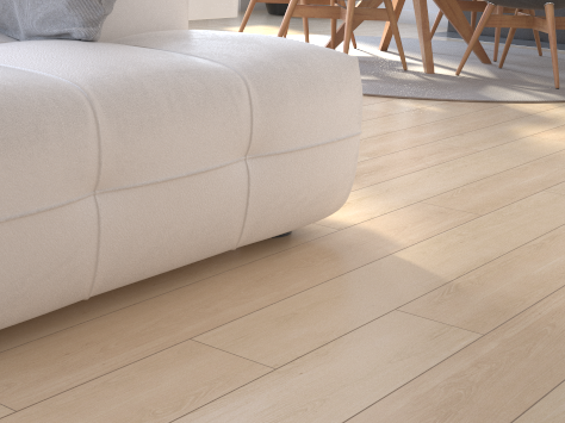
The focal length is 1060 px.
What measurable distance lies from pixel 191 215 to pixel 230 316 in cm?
21

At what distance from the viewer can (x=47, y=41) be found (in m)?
2.03

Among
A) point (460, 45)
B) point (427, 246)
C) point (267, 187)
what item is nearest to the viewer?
point (267, 187)

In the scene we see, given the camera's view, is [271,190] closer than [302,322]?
No

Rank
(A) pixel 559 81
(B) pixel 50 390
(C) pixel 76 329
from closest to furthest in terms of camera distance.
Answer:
1. (B) pixel 50 390
2. (C) pixel 76 329
3. (A) pixel 559 81

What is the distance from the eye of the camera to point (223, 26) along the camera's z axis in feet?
23.2

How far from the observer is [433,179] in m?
3.02

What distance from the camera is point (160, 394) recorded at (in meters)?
1.56

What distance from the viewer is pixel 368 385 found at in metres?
1.63

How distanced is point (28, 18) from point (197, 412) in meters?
1.01

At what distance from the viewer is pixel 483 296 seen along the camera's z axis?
207 cm

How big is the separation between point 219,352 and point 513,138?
2211 millimetres

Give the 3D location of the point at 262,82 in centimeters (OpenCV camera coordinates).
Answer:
(-4, -25, 207)

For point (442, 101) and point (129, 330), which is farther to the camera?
point (442, 101)

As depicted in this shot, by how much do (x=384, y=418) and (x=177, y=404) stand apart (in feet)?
0.98

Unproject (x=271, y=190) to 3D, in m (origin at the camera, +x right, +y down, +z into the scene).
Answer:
(-0.02, -0.04, 2.14)

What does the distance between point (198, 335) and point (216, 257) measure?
43 centimetres

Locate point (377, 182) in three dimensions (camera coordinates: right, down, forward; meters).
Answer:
(0.26, -0.08, 2.94)

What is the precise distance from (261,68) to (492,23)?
323 centimetres

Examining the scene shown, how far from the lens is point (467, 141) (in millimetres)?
3603

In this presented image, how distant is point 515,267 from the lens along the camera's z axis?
7.42 feet

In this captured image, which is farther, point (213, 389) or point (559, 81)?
point (559, 81)

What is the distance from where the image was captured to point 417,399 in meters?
1.60
